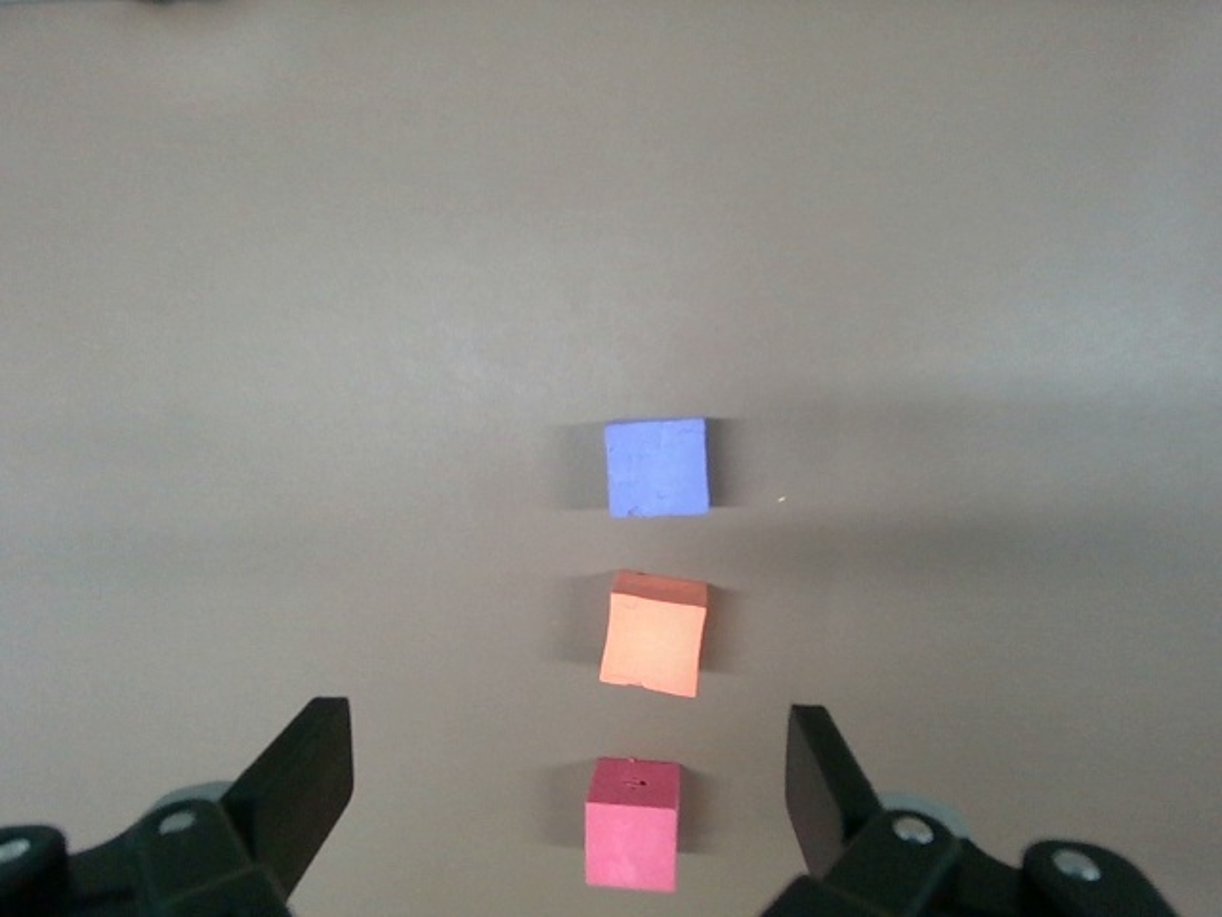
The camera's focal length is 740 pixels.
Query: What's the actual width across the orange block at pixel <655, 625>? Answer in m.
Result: Maybe 0.059 m.
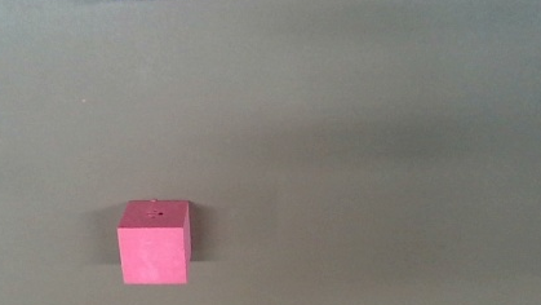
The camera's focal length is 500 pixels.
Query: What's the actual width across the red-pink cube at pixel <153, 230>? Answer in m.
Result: Maybe 0.065 m.
